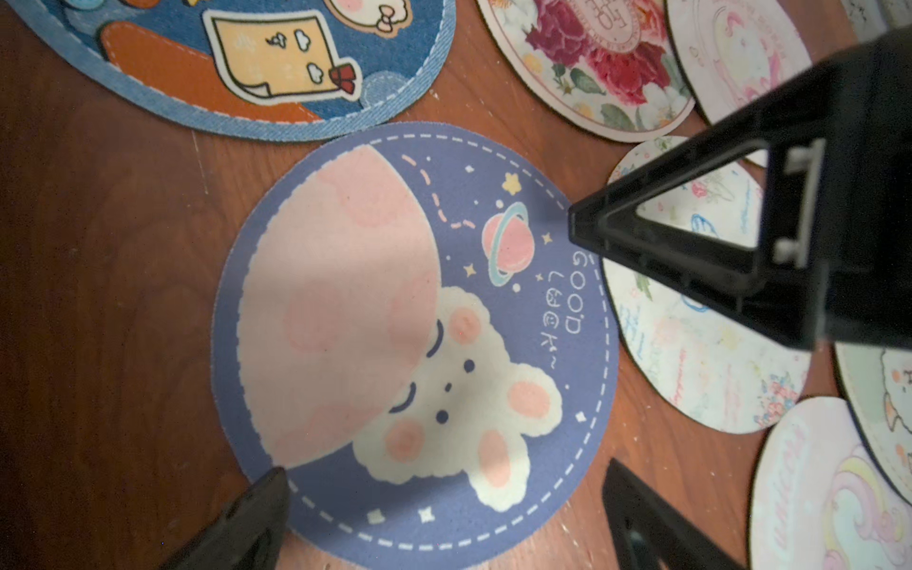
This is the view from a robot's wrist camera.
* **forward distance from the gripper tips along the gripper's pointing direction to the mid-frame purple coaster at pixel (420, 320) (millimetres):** 56
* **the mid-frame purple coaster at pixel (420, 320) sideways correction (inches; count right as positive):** -0.5
